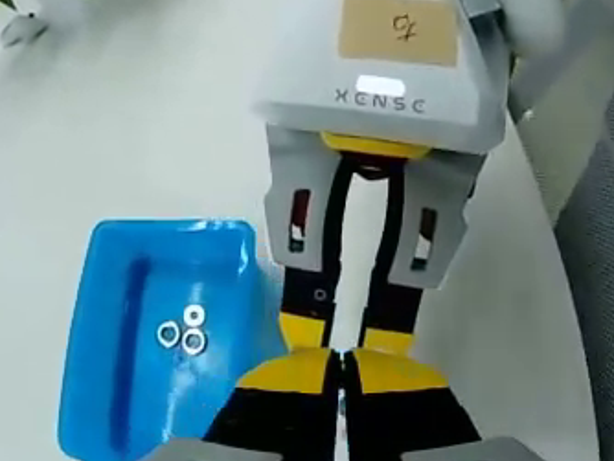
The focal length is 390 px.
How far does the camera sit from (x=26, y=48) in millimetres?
506

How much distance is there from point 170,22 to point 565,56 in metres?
0.50

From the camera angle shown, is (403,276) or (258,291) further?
(258,291)

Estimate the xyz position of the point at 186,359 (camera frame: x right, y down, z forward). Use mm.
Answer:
(-84, 92, 253)

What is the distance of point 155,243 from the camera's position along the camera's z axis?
0.27 m

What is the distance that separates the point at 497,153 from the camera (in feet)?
1.04

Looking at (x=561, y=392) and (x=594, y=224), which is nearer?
(x=561, y=392)

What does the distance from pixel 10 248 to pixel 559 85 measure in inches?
22.68

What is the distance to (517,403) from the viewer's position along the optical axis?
217 millimetres

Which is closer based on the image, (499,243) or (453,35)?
(453,35)

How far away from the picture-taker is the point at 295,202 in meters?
0.16

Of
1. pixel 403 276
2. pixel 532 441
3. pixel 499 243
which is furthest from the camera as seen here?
pixel 499 243

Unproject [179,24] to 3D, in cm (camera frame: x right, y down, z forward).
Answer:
(-18.4, -27.7, 46.2)

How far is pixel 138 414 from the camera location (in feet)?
0.77

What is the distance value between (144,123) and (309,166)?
0.958 feet

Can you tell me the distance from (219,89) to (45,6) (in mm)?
463

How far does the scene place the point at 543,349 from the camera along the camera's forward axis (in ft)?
0.76

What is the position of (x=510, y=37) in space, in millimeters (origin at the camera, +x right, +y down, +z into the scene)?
(51, -48, 80)

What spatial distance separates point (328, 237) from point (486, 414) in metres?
0.17

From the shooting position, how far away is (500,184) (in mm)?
301

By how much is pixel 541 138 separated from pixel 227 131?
32.2 cm

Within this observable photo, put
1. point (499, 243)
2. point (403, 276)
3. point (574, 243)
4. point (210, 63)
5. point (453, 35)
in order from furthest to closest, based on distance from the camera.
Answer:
point (210, 63) > point (574, 243) > point (499, 243) > point (403, 276) > point (453, 35)

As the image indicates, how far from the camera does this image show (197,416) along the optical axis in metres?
0.23
